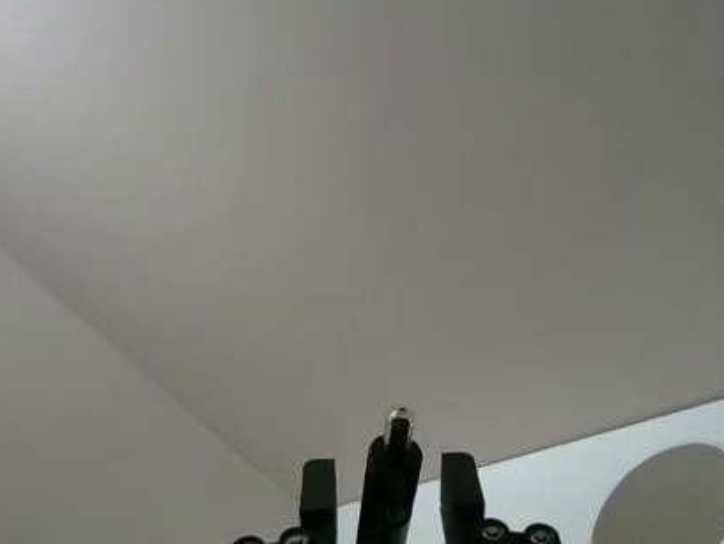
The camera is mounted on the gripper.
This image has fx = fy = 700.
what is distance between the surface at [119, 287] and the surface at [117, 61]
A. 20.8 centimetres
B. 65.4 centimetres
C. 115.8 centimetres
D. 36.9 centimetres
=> D
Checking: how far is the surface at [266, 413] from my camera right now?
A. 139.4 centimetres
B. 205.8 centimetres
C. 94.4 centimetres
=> C
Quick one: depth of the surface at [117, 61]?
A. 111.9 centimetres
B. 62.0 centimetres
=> B
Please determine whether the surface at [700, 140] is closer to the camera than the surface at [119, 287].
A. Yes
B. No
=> A
